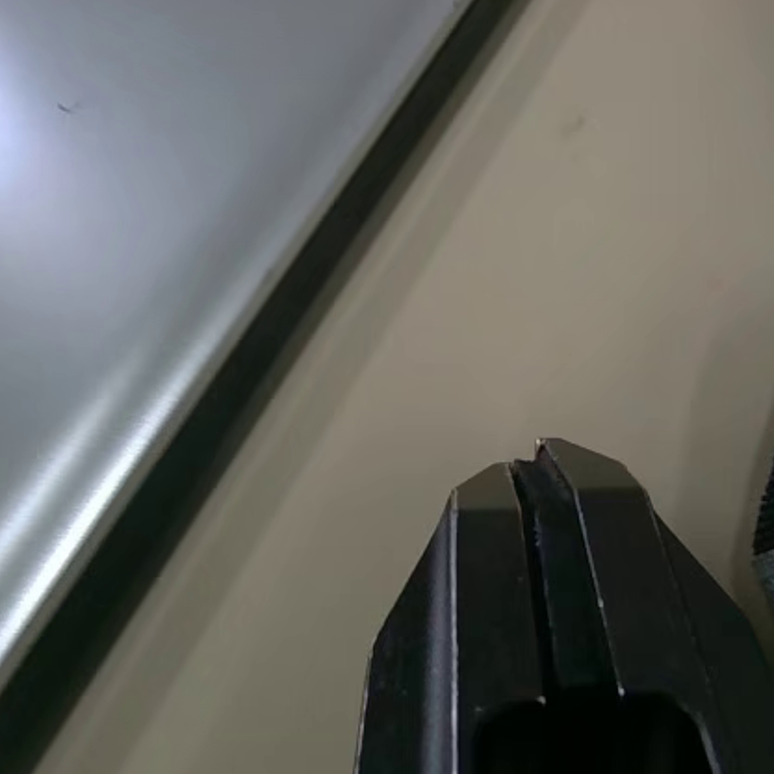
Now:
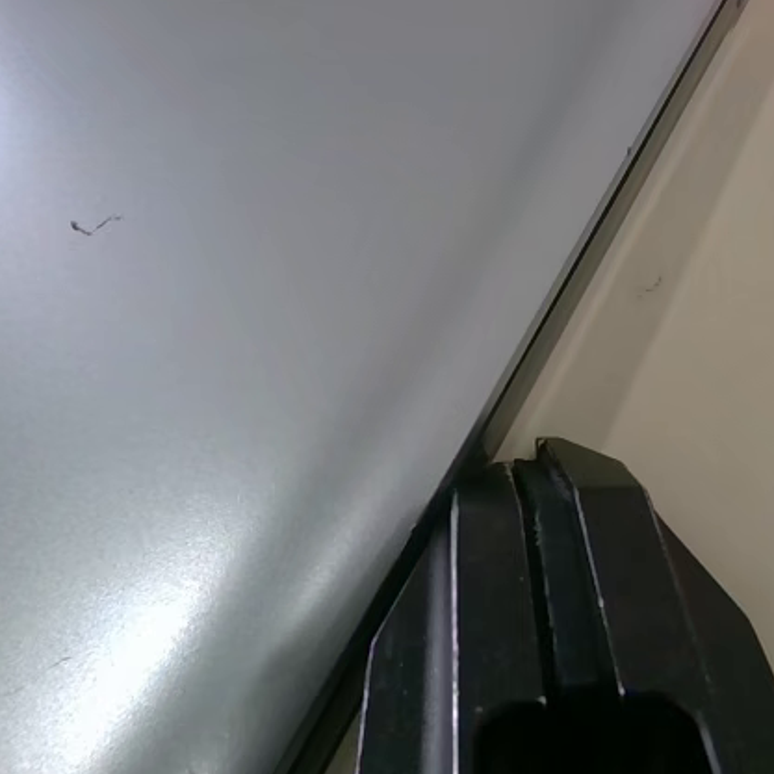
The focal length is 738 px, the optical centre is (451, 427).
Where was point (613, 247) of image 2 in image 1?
[466, 100]
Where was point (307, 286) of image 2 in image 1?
[221, 157]
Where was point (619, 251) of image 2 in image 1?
[471, 103]
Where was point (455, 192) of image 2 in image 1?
[325, 69]
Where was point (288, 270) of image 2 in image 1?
[207, 147]
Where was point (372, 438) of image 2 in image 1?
[274, 251]
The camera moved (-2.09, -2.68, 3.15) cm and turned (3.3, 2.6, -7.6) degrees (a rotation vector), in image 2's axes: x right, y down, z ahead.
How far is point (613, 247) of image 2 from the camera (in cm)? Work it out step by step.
Match in image 1: (466, 100)
Lens distortion: small
Corrected for the turn = (466, 100) rotated by (-3.3, -2.6, 7.6) degrees = (472, 152)
Parallax in x = 472 - 613 = -141 px
Pixels from centre = 472 - 451 = 21 px
Depth = (focal length * move right - pixels from centre * move ahead) / parallax = (738 * (-2.09) - 21 * 3.15) / (-141) = (-1542.42 - 66.15) / (-141) = -1608.57 / (-141) = 11.4 cm
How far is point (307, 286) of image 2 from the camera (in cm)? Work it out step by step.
Match in image 1: (221, 157)
Lens distortion: small
Corrected for the turn = (221, 157) rotated by (-3.3, -2.6, 7.6) degrees = (224, 171)
Parallax in y = 171 - 286 = -115 px
Pixels from centre = 171 - 427 = -256 px
Depth = (focal length * move down - pixels from centre * move ahead) / parallax = (738 * (-2.68) - (-256) * 3.15) / (-115) = (-1977.84 - (-806.4)) / (-115) = -1171.44 / (-115) = 10.2 cm
